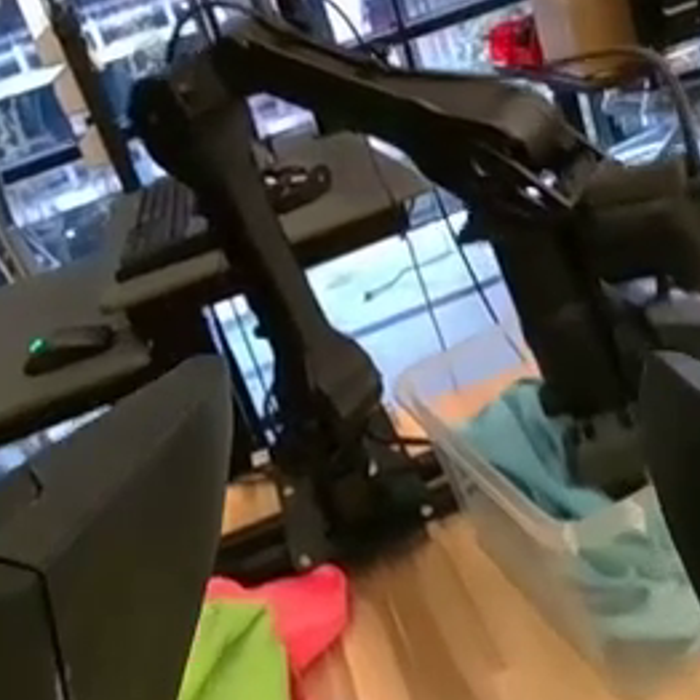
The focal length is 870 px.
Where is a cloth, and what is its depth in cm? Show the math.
Pixel: (631, 583)
Opposite edges: (508, 391), (686, 648)
Apparent size = sqrt((686 - 508)^2 + (648 - 391)^2) = 313 px
Physical size ≈ 18.5 cm
Depth = focal length * physical size / apparent size = 870 * 18.5 / 313 = 51.4 cm
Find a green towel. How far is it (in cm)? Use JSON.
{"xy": [247, 653], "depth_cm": 58.4}
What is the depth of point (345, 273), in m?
3.734
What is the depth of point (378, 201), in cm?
116.1
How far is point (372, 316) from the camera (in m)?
3.259
